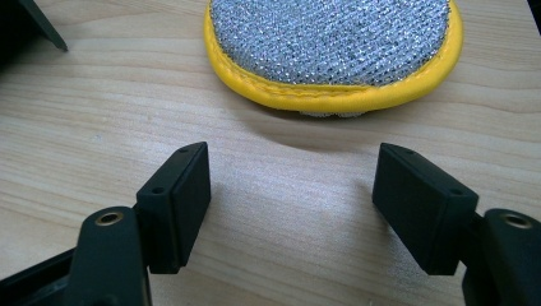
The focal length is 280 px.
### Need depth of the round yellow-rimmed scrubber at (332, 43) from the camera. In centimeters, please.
Close to 10.5 cm.

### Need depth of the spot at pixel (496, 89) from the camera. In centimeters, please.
Close to 13.3 cm.

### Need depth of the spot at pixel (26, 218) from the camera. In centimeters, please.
Close to 10.2 cm.

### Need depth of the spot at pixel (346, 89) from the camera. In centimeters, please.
Close to 10.0 cm.

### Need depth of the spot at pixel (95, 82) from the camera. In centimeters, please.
Close to 13.4 cm.

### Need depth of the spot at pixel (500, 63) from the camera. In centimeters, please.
Close to 14.2 cm.

